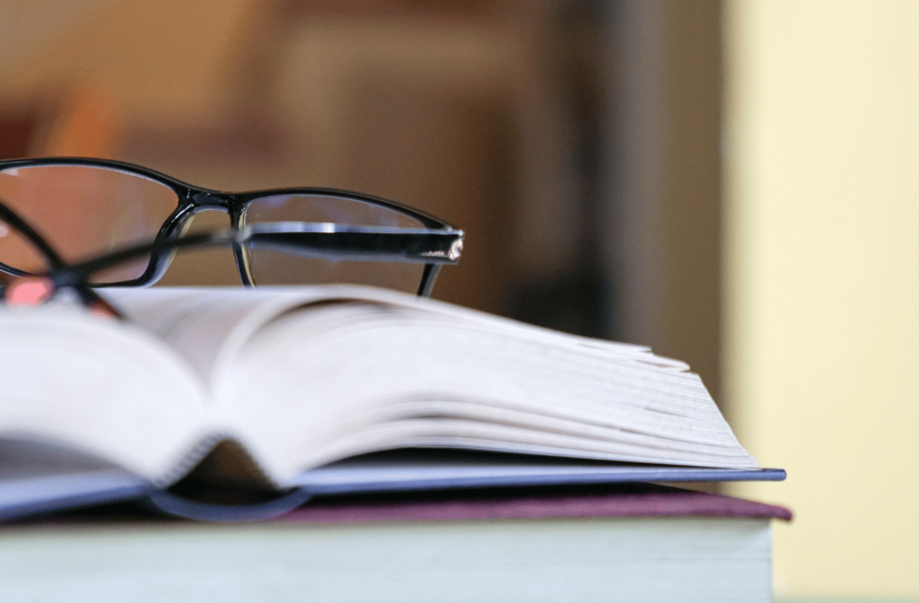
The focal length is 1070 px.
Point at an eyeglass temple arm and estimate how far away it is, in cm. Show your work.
Location: (303, 244)
Endpoints: (49, 274), (461, 240)
Size in pixels = √((461 − 49)² + (274 − 240)²) = 413 px
Physical size ≈ 10.4 cm
Distance from the camera = focal length × physical size ÷ size in pixels = 1070 × 10.4 ÷ 413 = 26.9 cm
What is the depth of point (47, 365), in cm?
23.5
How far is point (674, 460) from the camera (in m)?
0.277
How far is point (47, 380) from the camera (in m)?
0.234
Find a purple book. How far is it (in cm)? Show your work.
Location: (535, 505)
Endpoints: (281, 517), (785, 510)
Size in pixels = √((785 − 281)² + (517 − 510)²) = 504 px
Physical size ≈ 12.0 cm
Distance from the camera = focal length × physical size ÷ size in pixels = 1070 × 12.0 ÷ 504 = 25.5 cm
